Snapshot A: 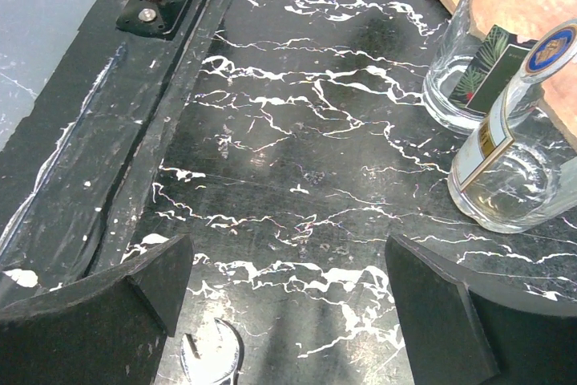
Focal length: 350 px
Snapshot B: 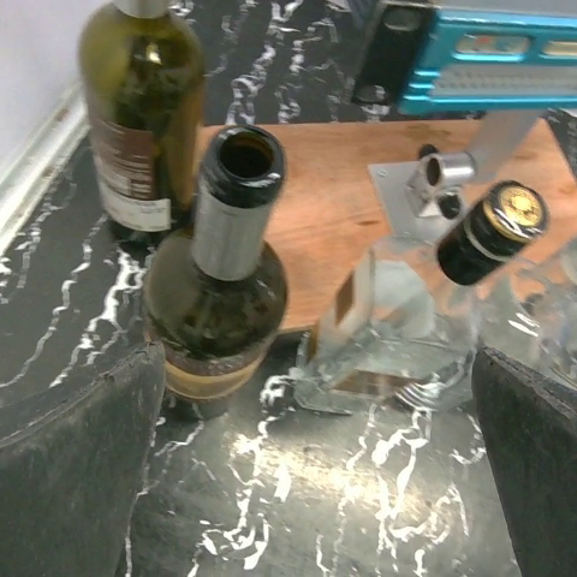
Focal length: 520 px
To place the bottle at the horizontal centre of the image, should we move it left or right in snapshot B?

right

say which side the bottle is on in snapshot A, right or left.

right

